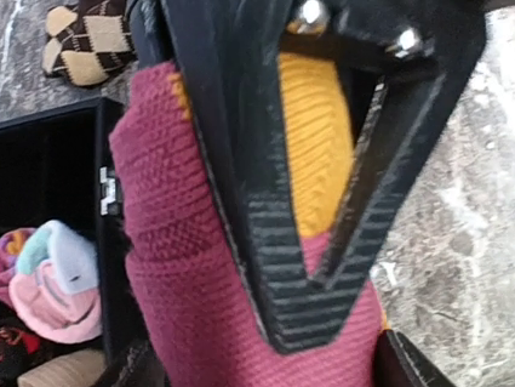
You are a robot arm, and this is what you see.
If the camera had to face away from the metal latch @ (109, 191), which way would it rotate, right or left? right
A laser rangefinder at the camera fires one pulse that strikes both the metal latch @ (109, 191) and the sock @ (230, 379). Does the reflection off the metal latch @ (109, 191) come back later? yes
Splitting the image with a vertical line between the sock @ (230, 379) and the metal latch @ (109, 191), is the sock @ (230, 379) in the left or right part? right
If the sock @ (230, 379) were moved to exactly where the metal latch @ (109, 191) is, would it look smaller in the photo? yes
